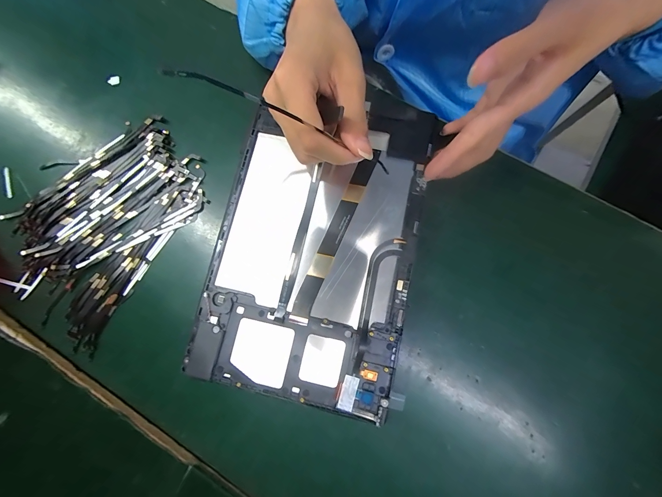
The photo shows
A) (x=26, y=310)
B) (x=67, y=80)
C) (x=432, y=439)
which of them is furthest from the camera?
(x=67, y=80)

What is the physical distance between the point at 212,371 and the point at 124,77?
0.297 m

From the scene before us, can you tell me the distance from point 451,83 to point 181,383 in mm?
422

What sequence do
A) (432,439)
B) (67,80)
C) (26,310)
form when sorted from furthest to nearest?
(67,80) → (26,310) → (432,439)

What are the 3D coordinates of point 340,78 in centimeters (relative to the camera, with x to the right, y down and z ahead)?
(0.6, -11.0, 18.8)

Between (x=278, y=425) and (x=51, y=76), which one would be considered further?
(x=51, y=76)

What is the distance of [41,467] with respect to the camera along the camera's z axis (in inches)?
8.73

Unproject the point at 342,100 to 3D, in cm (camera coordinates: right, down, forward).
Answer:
(0.7, -9.7, 19.1)

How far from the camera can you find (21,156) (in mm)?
274

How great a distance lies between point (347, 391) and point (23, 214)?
322mm

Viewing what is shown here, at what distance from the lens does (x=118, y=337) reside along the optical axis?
0.242 m

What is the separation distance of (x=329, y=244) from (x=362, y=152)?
0.074m

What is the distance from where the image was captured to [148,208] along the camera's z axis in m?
0.260

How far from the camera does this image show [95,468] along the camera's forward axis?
218 millimetres

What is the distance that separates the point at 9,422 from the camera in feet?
0.734

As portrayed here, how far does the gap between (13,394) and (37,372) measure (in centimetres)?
2.5

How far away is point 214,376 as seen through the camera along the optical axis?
0.207m

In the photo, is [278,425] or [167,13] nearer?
[278,425]

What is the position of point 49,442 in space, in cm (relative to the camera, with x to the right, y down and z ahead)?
(-21.6, 14.9, 22.2)

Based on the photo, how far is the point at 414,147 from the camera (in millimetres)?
235

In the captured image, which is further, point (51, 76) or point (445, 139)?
point (51, 76)

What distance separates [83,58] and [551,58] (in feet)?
1.403

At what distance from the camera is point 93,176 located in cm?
26.6
